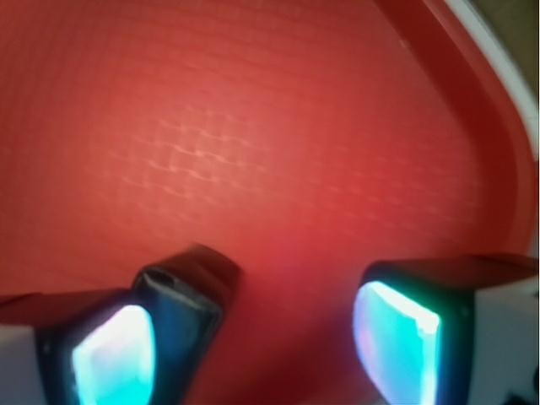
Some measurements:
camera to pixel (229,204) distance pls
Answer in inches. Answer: 4.3
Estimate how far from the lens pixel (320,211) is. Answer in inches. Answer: 4.4
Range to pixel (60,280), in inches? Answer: 4.2
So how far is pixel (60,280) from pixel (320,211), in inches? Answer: 4.2
